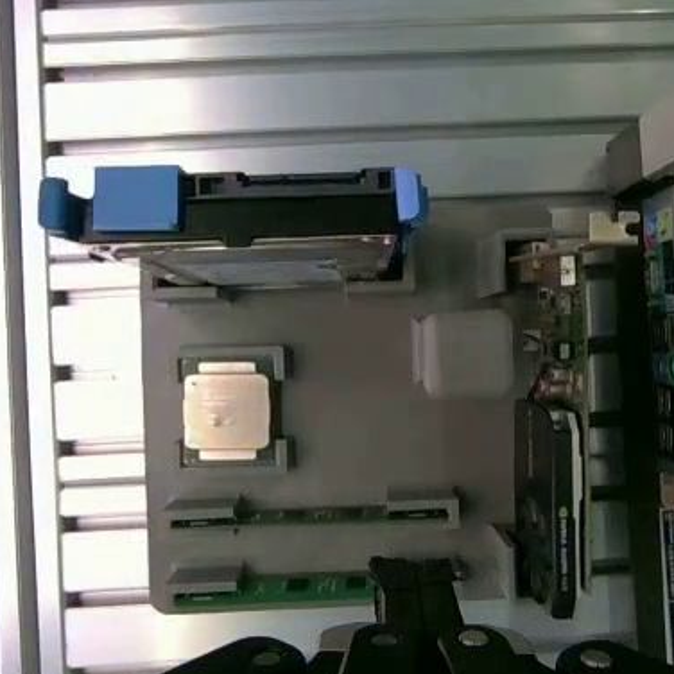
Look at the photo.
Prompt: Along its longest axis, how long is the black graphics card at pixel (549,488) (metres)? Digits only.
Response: 0.089

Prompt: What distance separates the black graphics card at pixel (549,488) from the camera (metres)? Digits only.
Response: 0.301

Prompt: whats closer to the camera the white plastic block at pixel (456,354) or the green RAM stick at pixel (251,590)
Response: white plastic block

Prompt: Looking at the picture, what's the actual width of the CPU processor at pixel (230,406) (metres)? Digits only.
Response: 0.049

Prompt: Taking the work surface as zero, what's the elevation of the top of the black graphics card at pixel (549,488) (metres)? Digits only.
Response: 0.076

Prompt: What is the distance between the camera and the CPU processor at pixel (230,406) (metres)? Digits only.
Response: 0.354

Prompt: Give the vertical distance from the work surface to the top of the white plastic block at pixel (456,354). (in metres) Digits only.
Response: 0.141

